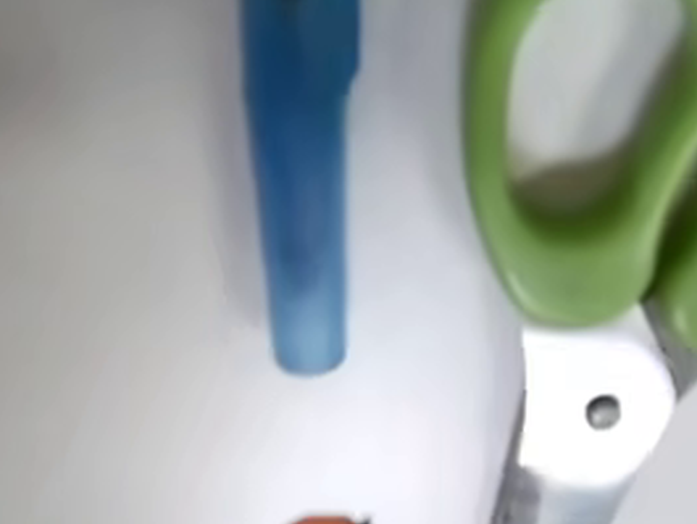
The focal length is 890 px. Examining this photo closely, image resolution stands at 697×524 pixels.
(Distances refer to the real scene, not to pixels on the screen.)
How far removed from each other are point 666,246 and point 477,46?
1.20 inches

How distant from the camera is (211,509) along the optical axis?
120 mm

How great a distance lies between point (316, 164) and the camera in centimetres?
9.1

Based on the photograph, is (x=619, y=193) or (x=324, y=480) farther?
(x=324, y=480)

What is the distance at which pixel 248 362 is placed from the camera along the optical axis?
110 millimetres

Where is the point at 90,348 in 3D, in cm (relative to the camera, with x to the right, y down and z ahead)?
(-3.1, 1.1, 11.0)

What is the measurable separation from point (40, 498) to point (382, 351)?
0.167 feet

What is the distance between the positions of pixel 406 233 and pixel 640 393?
34 millimetres

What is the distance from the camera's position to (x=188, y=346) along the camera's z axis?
0.359 ft

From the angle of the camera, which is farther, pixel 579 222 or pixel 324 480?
pixel 324 480

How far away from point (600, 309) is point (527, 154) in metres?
0.02

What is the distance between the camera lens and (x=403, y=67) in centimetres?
9.3

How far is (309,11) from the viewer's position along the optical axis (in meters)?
0.09

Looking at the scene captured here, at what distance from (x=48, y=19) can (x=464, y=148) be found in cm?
4.3

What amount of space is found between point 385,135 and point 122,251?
33mm

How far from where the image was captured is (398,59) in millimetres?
93

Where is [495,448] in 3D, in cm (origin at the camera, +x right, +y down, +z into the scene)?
(1.9, 2.4, 11.4)

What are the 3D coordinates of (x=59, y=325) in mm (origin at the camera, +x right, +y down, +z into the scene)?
(-34, 8, 109)

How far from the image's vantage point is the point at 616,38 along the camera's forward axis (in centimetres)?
9.0

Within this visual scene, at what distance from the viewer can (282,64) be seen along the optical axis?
3.43 inches
